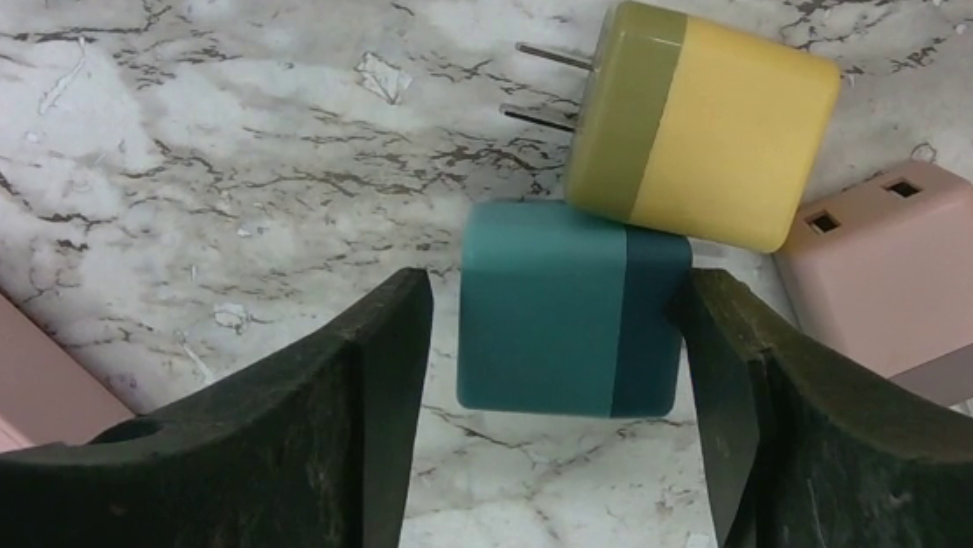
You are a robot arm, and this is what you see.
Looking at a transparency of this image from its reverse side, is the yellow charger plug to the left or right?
left
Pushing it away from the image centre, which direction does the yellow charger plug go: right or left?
right
